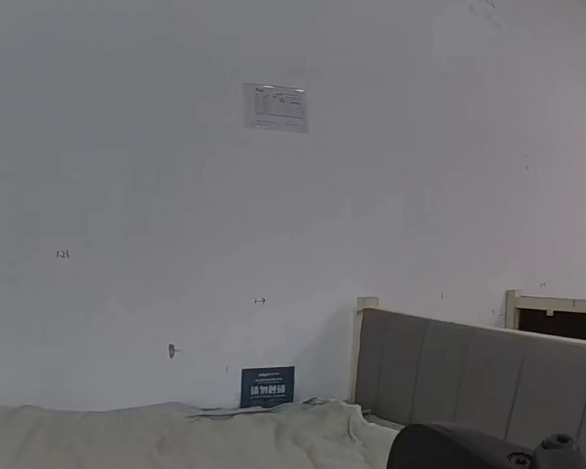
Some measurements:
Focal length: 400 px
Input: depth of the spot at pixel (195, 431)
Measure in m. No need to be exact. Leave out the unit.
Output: 0.91
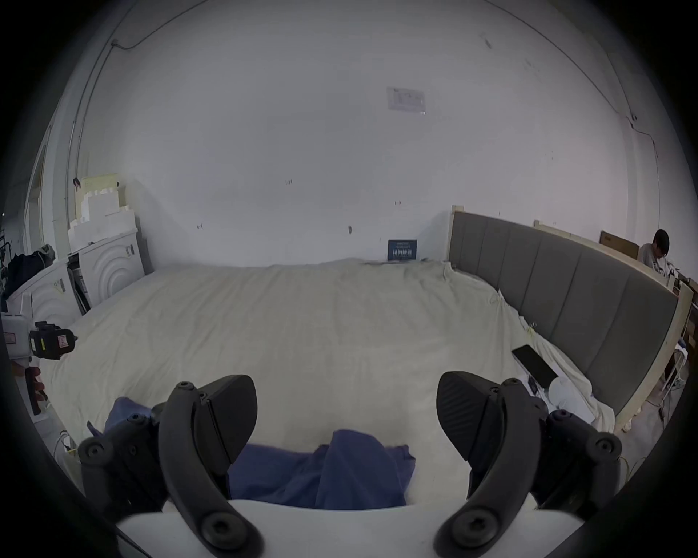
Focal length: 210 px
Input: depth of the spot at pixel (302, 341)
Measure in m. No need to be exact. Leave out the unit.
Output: 0.52
